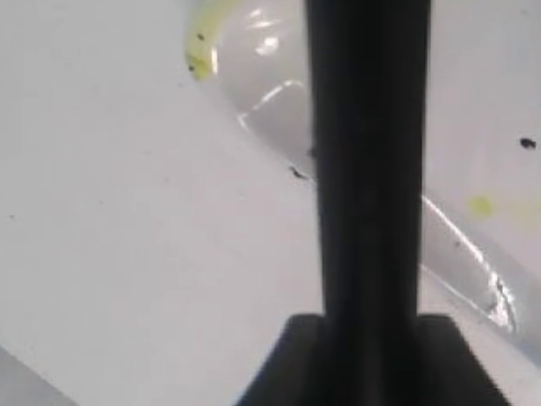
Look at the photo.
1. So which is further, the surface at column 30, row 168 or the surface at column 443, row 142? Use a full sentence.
Comparing how far the surface at column 30, row 168 and the surface at column 443, row 142 are from the camera, the farther is the surface at column 30, row 168.
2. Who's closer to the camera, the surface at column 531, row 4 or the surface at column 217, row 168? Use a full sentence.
Of the surface at column 531, row 4 and the surface at column 217, row 168, the one in front from the camera's view is the surface at column 531, row 4.
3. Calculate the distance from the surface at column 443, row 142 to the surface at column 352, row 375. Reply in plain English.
Straight-line distance, the surface at column 443, row 142 to the surface at column 352, row 375: 87 mm.
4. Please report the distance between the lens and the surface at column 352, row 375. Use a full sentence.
Measured from the camera, the surface at column 352, row 375 is 103 mm away.
